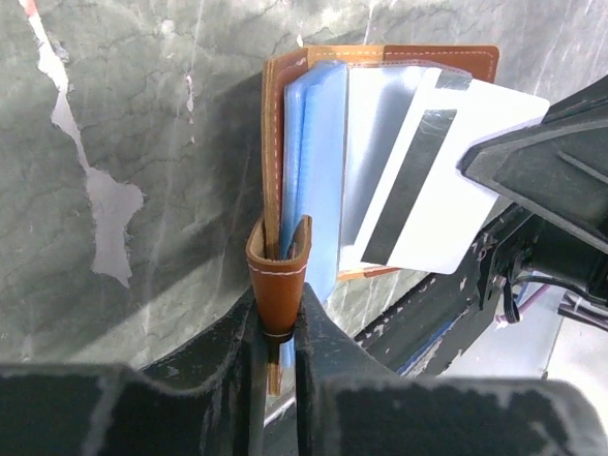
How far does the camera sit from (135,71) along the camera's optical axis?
122 mm

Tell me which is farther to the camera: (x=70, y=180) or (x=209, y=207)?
(x=209, y=207)

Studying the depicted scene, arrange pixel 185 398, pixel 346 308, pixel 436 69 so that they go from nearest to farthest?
pixel 185 398, pixel 436 69, pixel 346 308

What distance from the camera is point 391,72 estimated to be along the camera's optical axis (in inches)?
5.90

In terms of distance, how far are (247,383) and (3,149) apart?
81 mm

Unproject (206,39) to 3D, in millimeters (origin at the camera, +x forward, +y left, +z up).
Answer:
(134, 29, 57)

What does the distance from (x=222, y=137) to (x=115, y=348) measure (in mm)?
79

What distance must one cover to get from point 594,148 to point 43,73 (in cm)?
18.7

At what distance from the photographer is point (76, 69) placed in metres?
0.112

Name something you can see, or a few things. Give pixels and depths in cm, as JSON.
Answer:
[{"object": "card holder", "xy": [427, 56], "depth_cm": 16.8}, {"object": "credit card", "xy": [463, 183], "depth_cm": 18.1}]

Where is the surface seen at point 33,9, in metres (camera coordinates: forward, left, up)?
(0.101, 0.062, 0.050)

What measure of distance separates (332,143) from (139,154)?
0.057m

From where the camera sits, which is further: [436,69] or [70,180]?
[436,69]

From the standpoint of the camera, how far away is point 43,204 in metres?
0.116

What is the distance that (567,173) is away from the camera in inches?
6.98

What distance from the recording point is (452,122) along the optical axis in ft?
0.544

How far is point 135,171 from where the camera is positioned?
13.1cm

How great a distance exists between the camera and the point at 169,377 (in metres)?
0.072
